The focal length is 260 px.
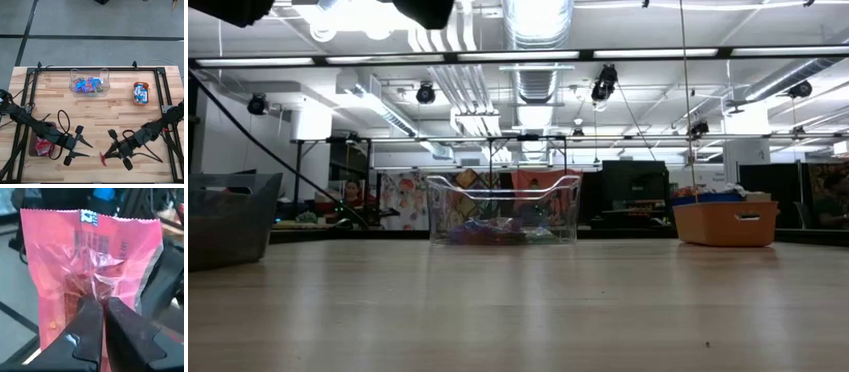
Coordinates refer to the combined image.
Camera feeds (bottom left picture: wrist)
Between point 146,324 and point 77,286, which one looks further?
point 77,286

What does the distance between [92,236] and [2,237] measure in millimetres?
2908

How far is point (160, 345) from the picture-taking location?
0.219ft

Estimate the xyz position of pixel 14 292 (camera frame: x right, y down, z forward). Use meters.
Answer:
(-0.594, 0.096, 1.976)

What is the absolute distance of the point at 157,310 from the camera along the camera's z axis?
0.637ft

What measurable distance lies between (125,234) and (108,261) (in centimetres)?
1.4

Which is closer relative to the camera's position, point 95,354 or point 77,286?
point 95,354

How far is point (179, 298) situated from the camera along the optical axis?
0.234 m

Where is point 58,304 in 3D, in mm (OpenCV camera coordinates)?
(-15, 11, 113)

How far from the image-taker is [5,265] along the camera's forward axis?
2.297 meters

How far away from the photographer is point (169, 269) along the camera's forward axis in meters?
0.208

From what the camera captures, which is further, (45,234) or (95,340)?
(45,234)

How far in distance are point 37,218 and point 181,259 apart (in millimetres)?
143

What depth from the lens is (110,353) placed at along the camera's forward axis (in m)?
0.094

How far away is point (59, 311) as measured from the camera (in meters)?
0.113

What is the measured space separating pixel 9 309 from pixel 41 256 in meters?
1.776

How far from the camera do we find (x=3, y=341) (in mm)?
1527
